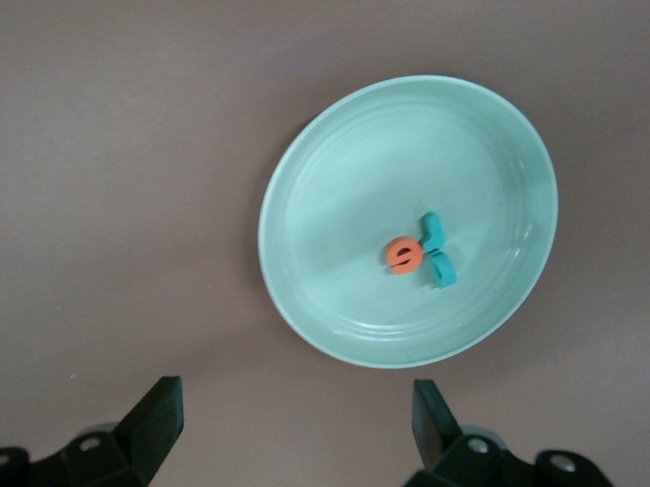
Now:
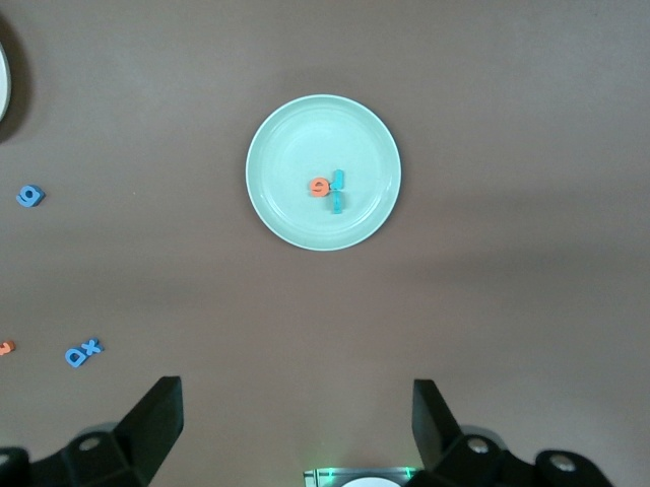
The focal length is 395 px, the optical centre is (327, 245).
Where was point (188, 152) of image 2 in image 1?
[142, 275]
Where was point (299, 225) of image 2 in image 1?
[384, 328]
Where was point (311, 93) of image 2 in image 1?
[341, 88]
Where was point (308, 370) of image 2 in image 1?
out of view
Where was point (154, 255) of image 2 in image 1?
hidden
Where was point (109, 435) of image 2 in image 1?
on the gripper
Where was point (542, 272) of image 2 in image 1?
out of view
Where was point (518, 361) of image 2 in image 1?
out of view
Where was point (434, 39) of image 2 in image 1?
out of view
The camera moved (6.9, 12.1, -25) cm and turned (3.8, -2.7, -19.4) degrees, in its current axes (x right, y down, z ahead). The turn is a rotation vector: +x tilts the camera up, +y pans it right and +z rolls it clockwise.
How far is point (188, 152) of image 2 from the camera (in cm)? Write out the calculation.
In image 1: (142, 275)
Lens distortion: small
With the camera's turn undone = (142, 275) rotated by (-3.8, 2.7, 19.4) degrees = (160, 241)
Shift in y = 241 - 152 = 89 px
Pixels from centre = 241 - 245 = -4 px
Depth = (focal length × move down - pixels from centre × move ahead) / shift = (395 × 12.1 - (-4) × (-25)) / 89 = (4779.5 - 100) / 89 = 4679.5 / 89 = 52.6 cm
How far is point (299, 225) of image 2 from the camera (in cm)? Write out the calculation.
In image 1: (384, 328)
Lens distortion: small
With the camera's turn undone = (384, 328) rotated by (-3.8, 2.7, 19.4) degrees = (368, 374)
Shift in y = 374 - 225 = 149 px
Pixels from centre = 374 - 245 = 129 px
Depth = (focal length × move down - pixels from centre × move ahead) / shift = (395 × 12.1 - 129 × (-25)) / 149 = (4779.5 - (-3225)) / 149 = 8004.5 / 149 = 53.7 cm
